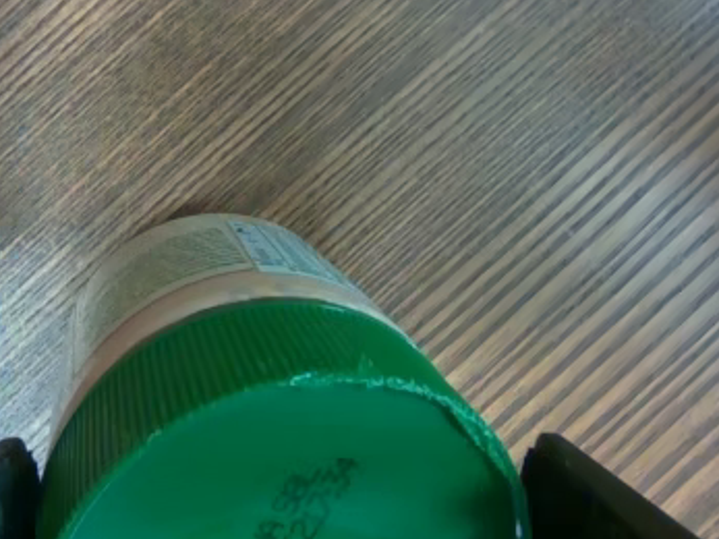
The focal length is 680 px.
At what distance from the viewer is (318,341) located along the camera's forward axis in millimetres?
86

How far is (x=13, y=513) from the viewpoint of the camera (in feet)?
0.26

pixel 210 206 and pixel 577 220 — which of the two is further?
pixel 577 220

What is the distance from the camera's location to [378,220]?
0.17 meters

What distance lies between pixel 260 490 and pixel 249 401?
0.043ft

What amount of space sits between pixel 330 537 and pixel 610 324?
0.453 ft

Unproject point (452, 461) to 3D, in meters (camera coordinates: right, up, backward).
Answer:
(0.011, -0.024, -0.088)

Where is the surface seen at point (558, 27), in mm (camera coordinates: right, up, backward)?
(48, 59, -168)

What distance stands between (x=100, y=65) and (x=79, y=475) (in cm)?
9.1

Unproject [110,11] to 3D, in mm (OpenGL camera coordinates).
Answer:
(-52, 54, -132)

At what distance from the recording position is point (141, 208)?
14.6 cm

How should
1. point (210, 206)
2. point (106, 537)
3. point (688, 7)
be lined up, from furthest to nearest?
point (688, 7) > point (210, 206) > point (106, 537)

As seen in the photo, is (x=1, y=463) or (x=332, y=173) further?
(x=332, y=173)

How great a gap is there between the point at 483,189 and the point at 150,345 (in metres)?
0.11

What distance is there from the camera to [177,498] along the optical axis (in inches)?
3.08

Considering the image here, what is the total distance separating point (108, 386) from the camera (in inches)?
3.38

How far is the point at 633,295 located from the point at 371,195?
87 mm

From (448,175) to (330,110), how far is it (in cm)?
3.5

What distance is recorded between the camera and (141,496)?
7.6cm

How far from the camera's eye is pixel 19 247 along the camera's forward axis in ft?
0.46

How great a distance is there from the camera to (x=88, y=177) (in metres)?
0.14

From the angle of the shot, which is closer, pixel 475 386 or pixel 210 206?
pixel 210 206

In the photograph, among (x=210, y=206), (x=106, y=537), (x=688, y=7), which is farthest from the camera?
(x=688, y=7)
